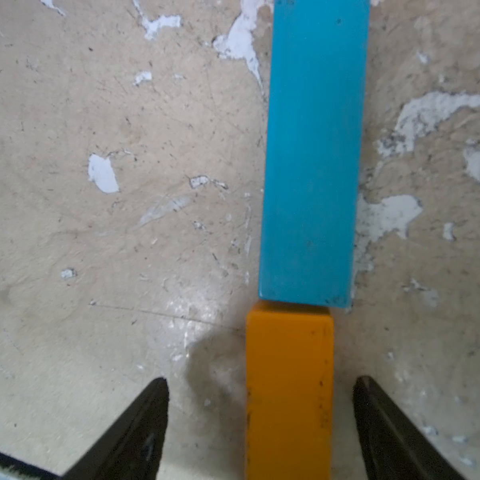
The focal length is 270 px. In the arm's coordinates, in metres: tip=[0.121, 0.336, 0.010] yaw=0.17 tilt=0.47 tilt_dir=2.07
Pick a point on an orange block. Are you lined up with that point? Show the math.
Orange block: pixel (289, 395)
Where the gripper would land: (261, 393)
Offset right in the image ≈ 0.010 m
Offset up in the image ≈ 0.003 m
Image right, in the arm's axes = (cos(yaw), sin(yaw)) = (cos(0.17), sin(0.17)) = (0.986, 0.169)
Image up, in the arm's axes = (-sin(yaw), cos(yaw)) = (-0.169, 0.986)
Move = offset right × image right + offset up × image up = 0.010 × (0.986, 0.169) + 0.003 × (-0.169, 0.986) = (0.009, 0.005) m
New position = tip + move = (0.121, 0.336) + (0.009, 0.005) = (0.130, 0.341) m
Length of the move = √(0.009² + 0.005²) = 0.010 m
Lined up (within 0.02 m)? 0.010 < 0.02, so yes
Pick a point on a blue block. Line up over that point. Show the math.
Blue block: pixel (311, 165)
Where the gripper would land: (261, 393)
Offset right in the image ≈ 0.016 m
Offset up in the image ≈ 0.072 m
Image right, in the arm's axes = (cos(yaw), sin(yaw)) = (cos(0.17), sin(0.17)) = (0.986, 0.169)
Image up, in the arm's axes = (-sin(yaw), cos(yaw)) = (-0.169, 0.986)
Move = offset right × image right + offset up × image up = 0.016 × (0.986, 0.169) + 0.072 × (-0.169, 0.986) = (0.004, 0.074) m
New position = tip + move = (0.121, 0.336) + (0.004, 0.074) = (0.125, 0.410) m
Length of the move = √(0.004² + 0.074²) = 0.074 m
Already lined up (within 0.02 m)? 0.074 ≥ 0.02, so no
